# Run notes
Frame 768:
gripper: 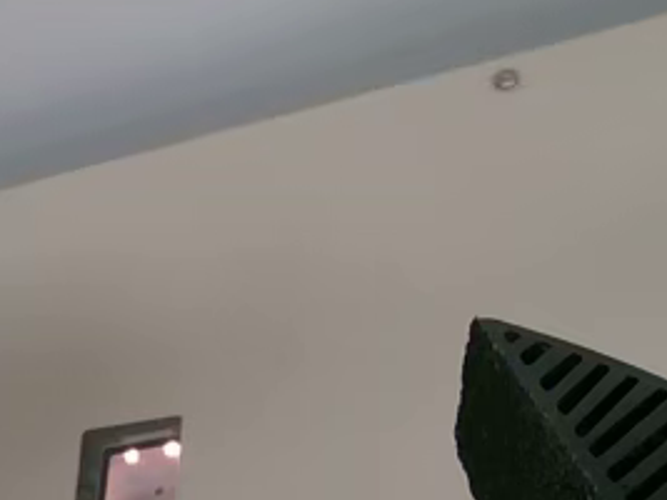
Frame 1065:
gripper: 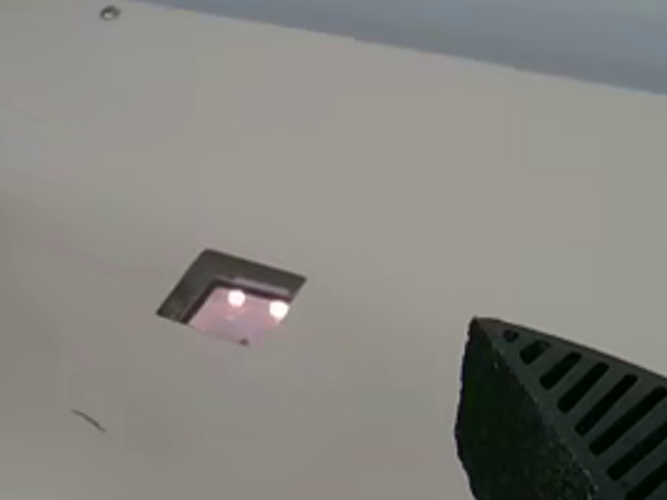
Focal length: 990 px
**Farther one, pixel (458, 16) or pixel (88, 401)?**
Pixel (458, 16).

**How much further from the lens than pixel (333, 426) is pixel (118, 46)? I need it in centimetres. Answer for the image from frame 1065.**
23.7 centimetres.

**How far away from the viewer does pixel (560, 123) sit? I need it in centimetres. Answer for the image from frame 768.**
54.8 centimetres.

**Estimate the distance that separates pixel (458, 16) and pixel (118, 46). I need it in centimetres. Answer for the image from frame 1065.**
22.5 centimetres.

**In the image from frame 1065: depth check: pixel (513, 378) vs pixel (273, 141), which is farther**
Pixel (273, 141).

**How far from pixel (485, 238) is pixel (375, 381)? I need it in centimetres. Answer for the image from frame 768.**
9.4 centimetres.

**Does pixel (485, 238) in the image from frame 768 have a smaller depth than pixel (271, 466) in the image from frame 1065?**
No.

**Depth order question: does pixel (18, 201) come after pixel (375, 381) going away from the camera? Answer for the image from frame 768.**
Yes.

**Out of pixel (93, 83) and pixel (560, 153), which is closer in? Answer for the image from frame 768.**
Pixel (560, 153).

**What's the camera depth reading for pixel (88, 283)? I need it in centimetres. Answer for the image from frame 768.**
59.3 centimetres.

